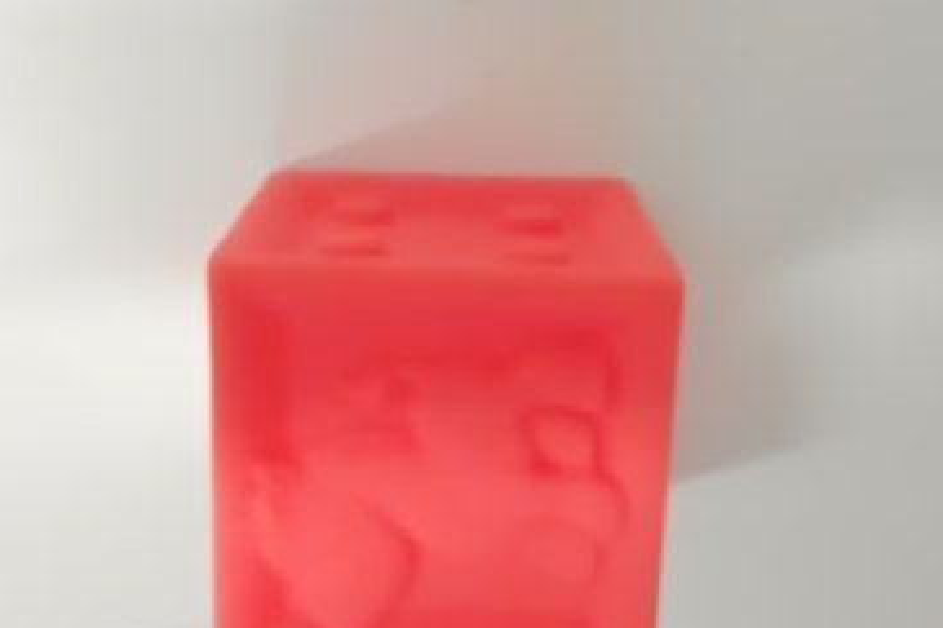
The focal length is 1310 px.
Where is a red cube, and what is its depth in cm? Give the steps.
Location: (445, 350)
Opposite edges: (214, 421), (671, 432)
Size in the image = √((671 − 214)² + (432 − 421)²) = 457 px
Actual size ≈ 5.4 cm
Distance = focal length × actual size ÷ size in the image = 1310 × 5.4 ÷ 457 = 15.5 cm
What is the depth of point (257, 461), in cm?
15.4
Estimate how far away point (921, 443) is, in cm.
20.8
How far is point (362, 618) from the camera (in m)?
0.160
